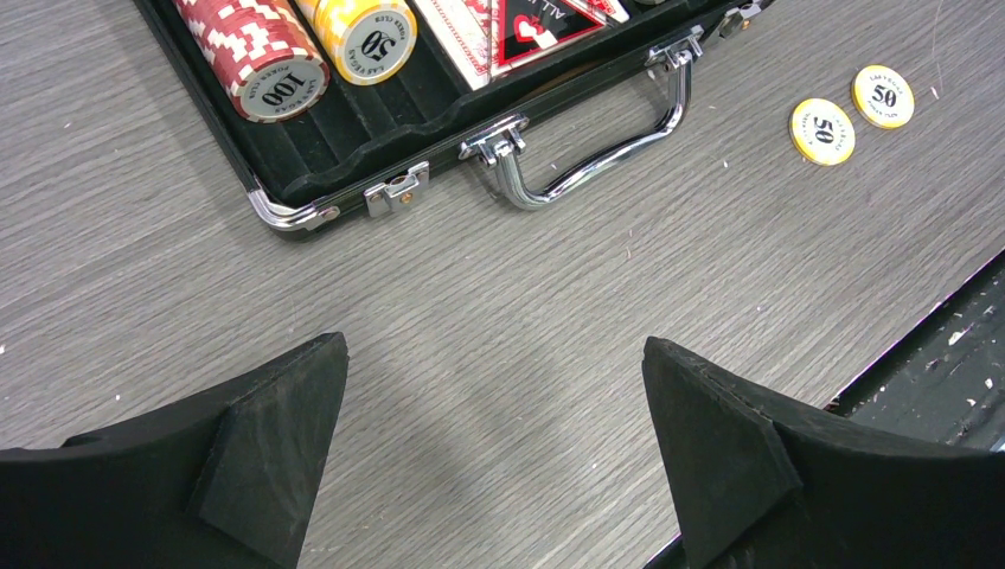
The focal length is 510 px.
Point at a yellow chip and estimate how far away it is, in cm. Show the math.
Position in the image: (881, 89)
Opposite edges: (859, 73), (907, 120)
Apparent span = sqrt((907 - 859)^2 + (120 - 73)^2) = 67 px
Actual span: about 3.9 cm
Distance = focal length * actual span / apparent span = 510 * 3.9 / 67 = 29.7 cm
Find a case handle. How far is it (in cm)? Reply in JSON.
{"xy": [497, 142], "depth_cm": 21.3}
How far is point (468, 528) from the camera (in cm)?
20.9
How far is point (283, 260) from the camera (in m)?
0.218
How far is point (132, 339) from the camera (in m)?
0.201
